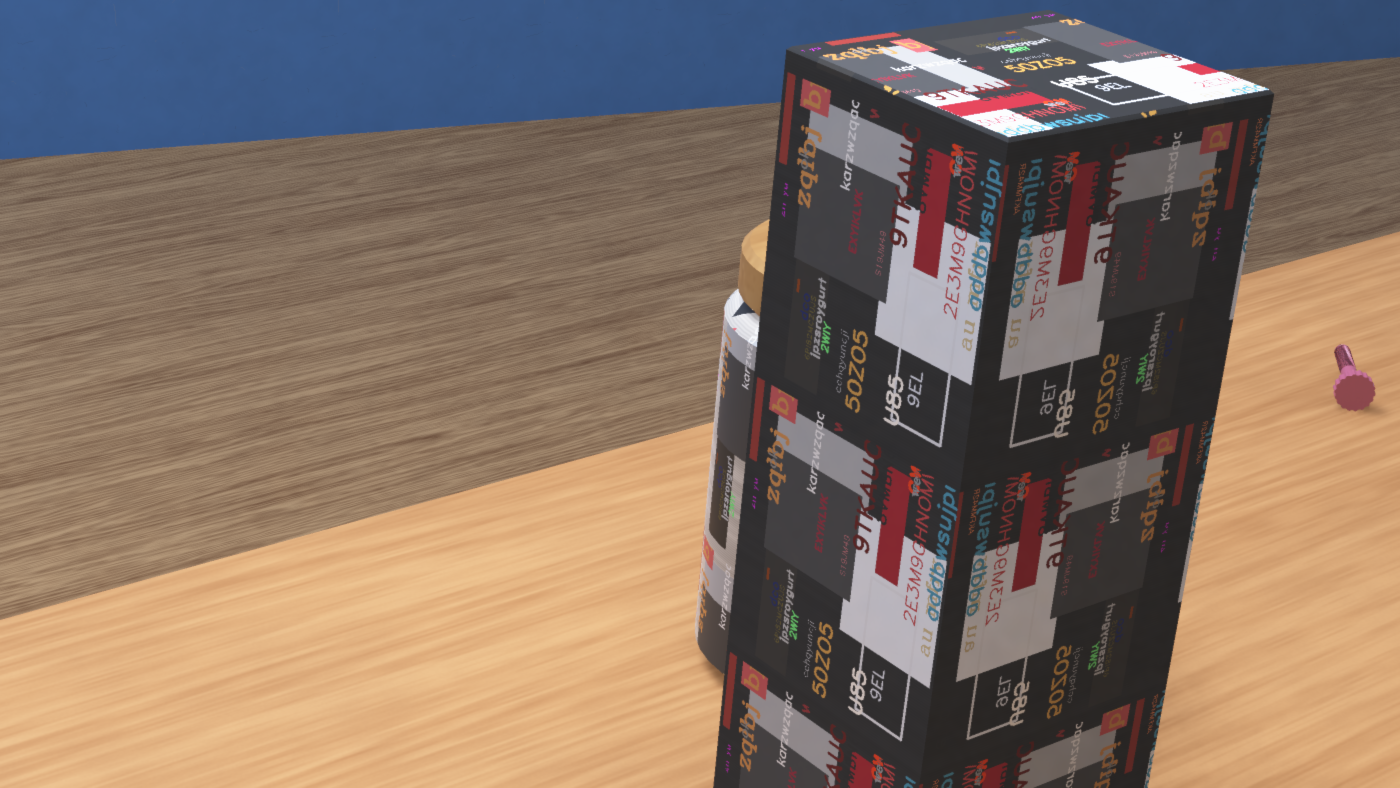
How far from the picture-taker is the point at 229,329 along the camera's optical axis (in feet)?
8.261

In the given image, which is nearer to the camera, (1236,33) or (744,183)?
(744,183)

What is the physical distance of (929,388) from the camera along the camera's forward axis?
503mm

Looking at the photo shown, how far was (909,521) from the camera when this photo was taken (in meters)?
0.516

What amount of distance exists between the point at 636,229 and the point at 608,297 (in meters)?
0.220

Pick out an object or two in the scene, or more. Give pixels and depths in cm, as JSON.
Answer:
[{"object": "bolt", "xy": [1351, 382], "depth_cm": 88.7}]

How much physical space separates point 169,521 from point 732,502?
1546mm

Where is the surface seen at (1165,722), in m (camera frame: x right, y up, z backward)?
(0.127, -0.090, -0.681)

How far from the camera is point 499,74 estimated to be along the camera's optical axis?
10.415ft

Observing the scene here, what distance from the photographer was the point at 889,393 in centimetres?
51.4

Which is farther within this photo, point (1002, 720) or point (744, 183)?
point (744, 183)

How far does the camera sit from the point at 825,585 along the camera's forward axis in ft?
1.781

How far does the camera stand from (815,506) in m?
0.540

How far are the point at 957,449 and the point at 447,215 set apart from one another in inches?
94.79

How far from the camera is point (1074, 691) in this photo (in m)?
0.554

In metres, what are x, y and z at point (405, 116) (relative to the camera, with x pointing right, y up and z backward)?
(-0.372, 0.350, -3.138)

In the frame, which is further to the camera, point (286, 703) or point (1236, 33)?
point (1236, 33)

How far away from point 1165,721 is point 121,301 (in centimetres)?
202.3
